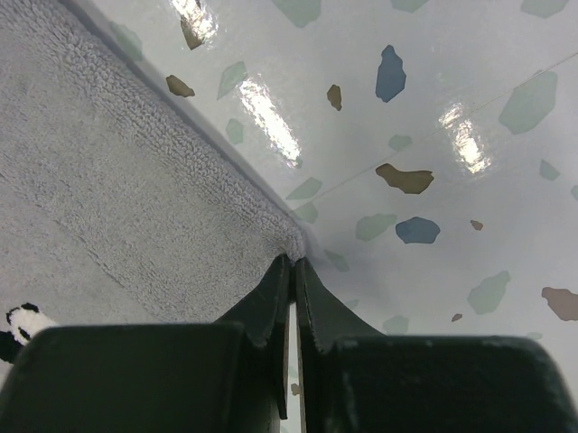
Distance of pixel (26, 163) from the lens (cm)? Maybe 14.5 cm.
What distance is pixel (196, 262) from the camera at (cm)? Estimated at 15.6 cm.
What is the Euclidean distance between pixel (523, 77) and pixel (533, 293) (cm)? Somewhere around 8.3 cm.
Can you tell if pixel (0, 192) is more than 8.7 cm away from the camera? Yes
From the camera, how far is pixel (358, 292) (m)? Approximately 0.154 m.
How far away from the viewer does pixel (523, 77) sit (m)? Roughly 0.103 m.
